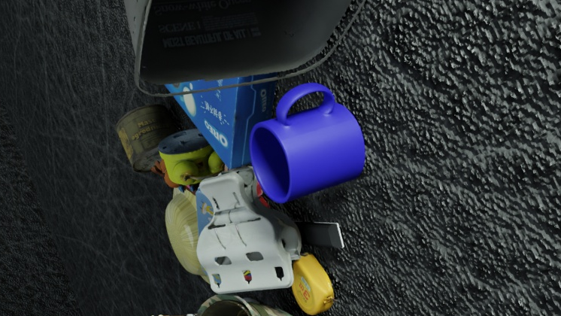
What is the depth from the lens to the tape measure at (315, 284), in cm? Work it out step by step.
Opposite edges: (300, 257), (326, 310)
Real size across the view ≈ 7.0 cm
Apparent size = √((326 − 300)² + (310 − 257)²) = 59 px
Focal length ≈ 690 px
Distance from the camera = focal length × real size / apparent size = 690 × 7.0 / 59 = 81.9 cm
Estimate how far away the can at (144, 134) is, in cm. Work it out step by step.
Opposite edges: (124, 114), (151, 170)
Real size across the view ≈ 9.7 cm
Apparent size = √((151 − 124)² + (170 − 114)²) = 62 px
Distance from the camera = focal length × real size / apparent size = 690 × 9.7 / 62 = 108.0 cm
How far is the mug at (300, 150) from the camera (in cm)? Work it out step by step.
Opposite edges: (251, 163), (360, 125)
Real size across the view ≈ 11.1 cm
Apparent size = √((360 − 251)² + (163 − 125)²) = 115 px
Distance from the camera = focal length × real size / apparent size = 690 × 11.1 / 115 = 66.6 cm
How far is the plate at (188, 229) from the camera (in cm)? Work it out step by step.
Opposite edges: (177, 188), (191, 273)
Real size across the view ≈ 14.6 cm
Apparent size = √((191 − 177)² + (273 − 188)²) = 86 px
Distance from the camera = focal length × real size / apparent size = 690 × 14.6 / 86 = 117.1 cm
